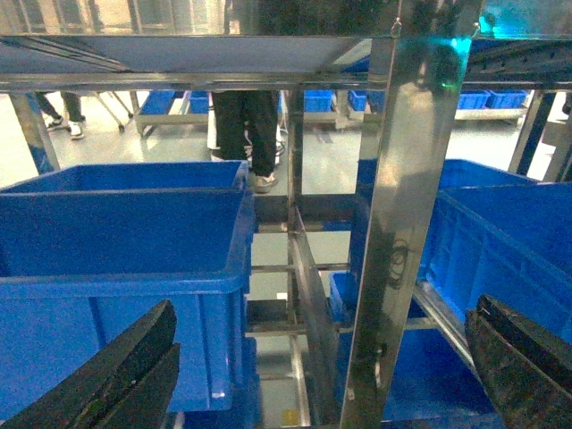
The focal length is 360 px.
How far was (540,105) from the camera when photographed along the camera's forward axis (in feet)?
2.84

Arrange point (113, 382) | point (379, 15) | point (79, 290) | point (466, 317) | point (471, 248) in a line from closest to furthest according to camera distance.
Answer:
point (113, 382)
point (466, 317)
point (379, 15)
point (79, 290)
point (471, 248)

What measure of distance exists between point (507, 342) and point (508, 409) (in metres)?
0.02

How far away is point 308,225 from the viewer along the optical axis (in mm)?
1020

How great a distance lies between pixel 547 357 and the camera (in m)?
0.07

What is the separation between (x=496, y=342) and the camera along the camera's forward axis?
0.09 meters

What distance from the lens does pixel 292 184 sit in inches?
39.61

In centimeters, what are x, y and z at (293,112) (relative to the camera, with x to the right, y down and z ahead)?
(-0.2, -29.0, 93.3)

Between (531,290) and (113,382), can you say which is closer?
(113,382)

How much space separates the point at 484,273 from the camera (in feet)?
1.58

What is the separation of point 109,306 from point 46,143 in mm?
826

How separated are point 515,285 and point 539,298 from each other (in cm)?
3.2

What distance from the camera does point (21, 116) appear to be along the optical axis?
34.54 inches

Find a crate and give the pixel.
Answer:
(126, 232)

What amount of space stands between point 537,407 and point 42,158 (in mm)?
1131

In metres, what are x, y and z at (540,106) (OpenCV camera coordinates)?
(0.597, -0.286, 0.871)

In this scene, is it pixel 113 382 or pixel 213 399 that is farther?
pixel 213 399

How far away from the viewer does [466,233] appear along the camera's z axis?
50.6 centimetres
